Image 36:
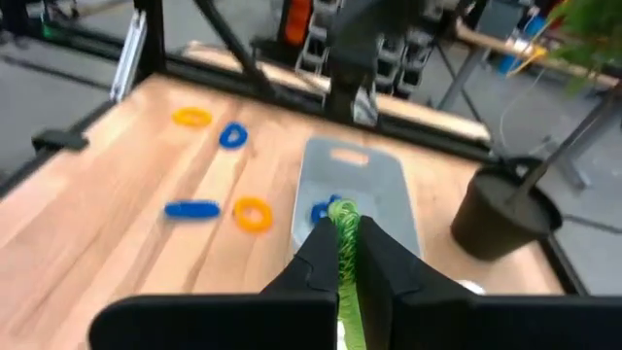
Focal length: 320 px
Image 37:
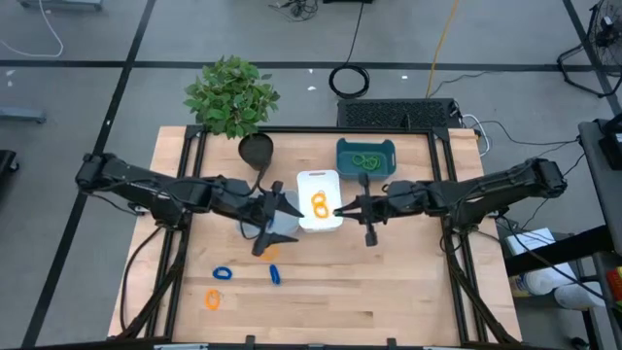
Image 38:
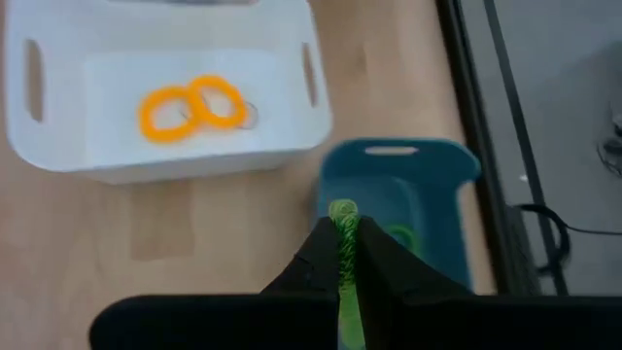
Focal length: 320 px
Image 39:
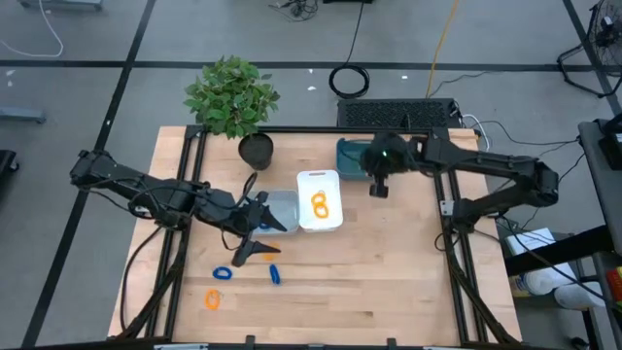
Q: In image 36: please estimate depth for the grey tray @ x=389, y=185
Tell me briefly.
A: I'd say 45.1 cm.
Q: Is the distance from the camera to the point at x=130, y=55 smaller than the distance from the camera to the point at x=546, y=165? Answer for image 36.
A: no
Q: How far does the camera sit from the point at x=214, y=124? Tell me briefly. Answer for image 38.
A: I'd say 27.6 cm.
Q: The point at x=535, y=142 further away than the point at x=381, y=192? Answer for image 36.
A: yes
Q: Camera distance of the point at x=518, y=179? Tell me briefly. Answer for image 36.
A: It's about 45.2 cm away.
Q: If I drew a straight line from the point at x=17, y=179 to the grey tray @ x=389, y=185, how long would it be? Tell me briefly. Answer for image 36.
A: approx 46.3 cm
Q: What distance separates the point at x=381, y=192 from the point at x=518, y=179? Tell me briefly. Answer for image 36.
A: Best guess: 19.9 cm.
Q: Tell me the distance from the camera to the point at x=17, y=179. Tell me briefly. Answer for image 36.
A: Depth: 36.2 cm.
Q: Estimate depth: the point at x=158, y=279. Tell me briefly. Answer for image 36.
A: Its depth is about 31.8 cm.
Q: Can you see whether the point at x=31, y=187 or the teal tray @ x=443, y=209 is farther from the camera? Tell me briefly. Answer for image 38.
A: The teal tray @ x=443, y=209.
